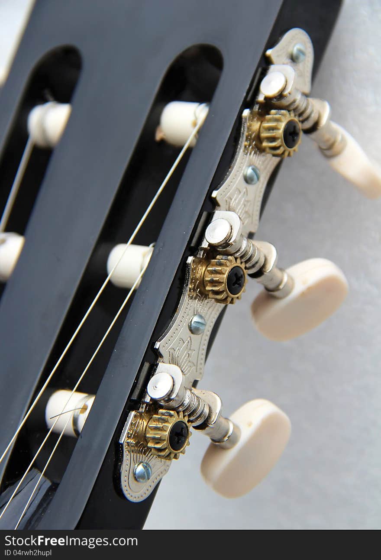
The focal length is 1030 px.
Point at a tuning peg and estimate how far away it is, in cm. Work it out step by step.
Position in the image: (248, 449)
Opposite edges: (216, 491), (279, 409)
Size in pixels = sqrt((279 - 216)^2 + (491 - 409)^2) = 103 px
True size: about 2.4 cm
Distance from the camera = focal length * true size / size in pixels = 1030 * 2.4 / 103 = 24.0 cm
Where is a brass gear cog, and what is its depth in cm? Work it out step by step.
Position in the image: (168, 434)
Opposite edges: (166, 460), (168, 410)
Size in pixels = sqrt((168 - 166)^2 + (460 - 410)^2) = 50 px
True size: about 1.0 cm
Distance from the camera = focal length * true size / size in pixels = 1030 * 1.0 / 50 = 20.6 cm
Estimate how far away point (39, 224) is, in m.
0.251
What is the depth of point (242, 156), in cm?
23.1
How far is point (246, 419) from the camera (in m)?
0.234
